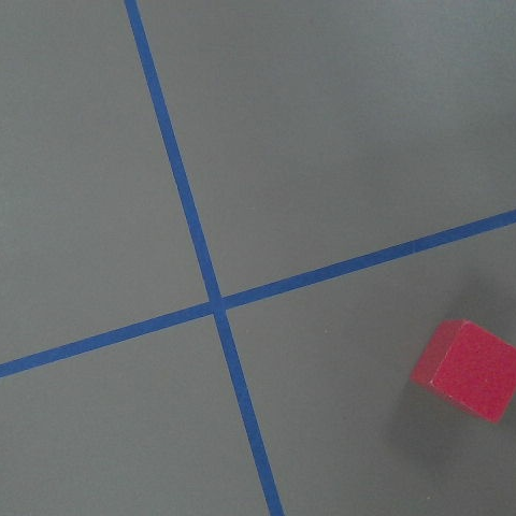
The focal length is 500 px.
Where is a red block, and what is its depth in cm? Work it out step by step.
Pixel: (468, 366)
Endpoints: (452, 402), (491, 334)
Apparent size = sqrt((491 - 452)^2 + (402 - 334)^2) = 78 px
Actual size ≈ 5.3 cm
Distance = focal length * actual size / apparent size = 500 * 5.3 / 78 = 34.0 cm
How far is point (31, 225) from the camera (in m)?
0.408
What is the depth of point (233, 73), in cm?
41.8
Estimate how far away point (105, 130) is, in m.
0.416
